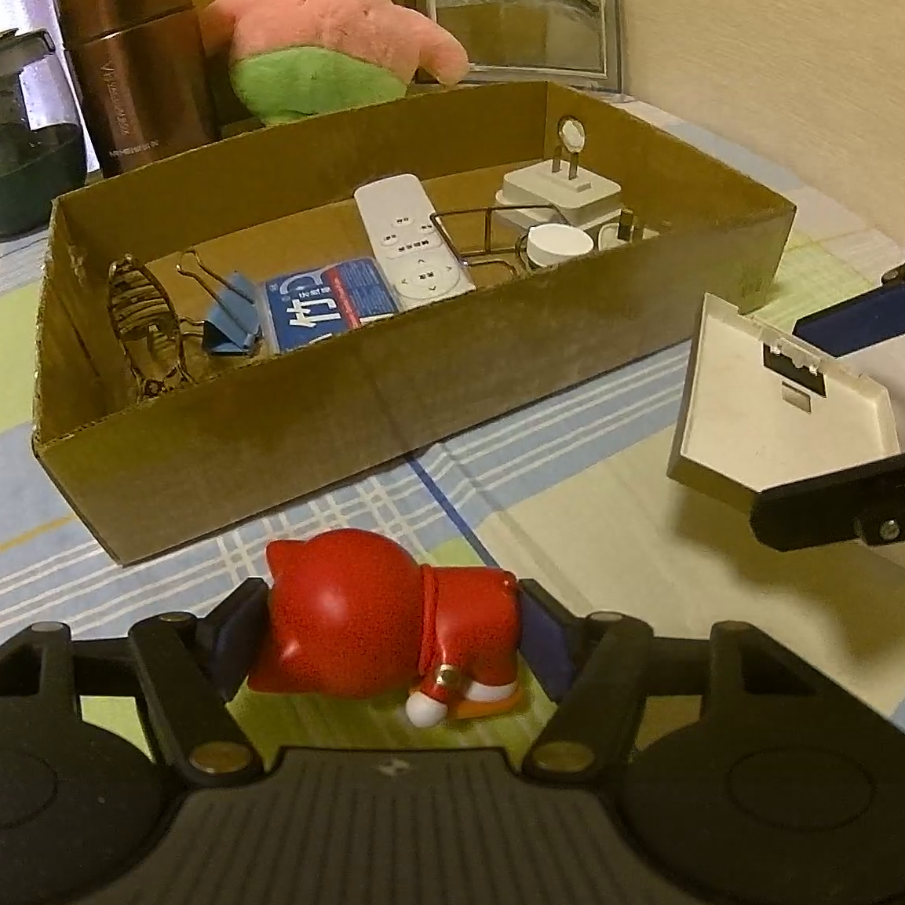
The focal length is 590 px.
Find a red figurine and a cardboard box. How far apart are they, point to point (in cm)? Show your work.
Red figurine: at (363, 622), depth: about 12.7 cm
Cardboard box: at (158, 474), depth: about 16.4 cm
Gap in the image plane: about 7.0 cm
Depth gap = 16.4 - 12.7 = 3.7 cm
Straight-line distance = sqrt(gap in the image plane^2 + depth gap^2) = sqrt(7.0^2 + 3.7^2) = 7.9 cm
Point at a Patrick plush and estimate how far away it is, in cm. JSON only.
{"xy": [319, 38], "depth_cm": 37.4}
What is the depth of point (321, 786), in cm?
5.5
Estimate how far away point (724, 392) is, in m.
0.161
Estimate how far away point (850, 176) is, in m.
0.350
